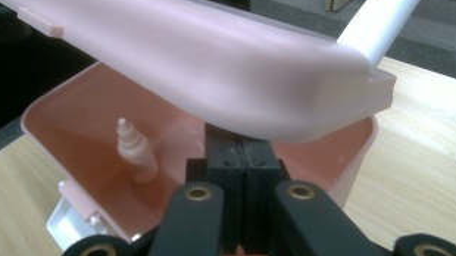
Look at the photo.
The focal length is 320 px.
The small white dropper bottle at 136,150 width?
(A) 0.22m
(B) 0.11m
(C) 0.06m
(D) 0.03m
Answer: D
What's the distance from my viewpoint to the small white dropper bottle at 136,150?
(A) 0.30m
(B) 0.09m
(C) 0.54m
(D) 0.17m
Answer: A
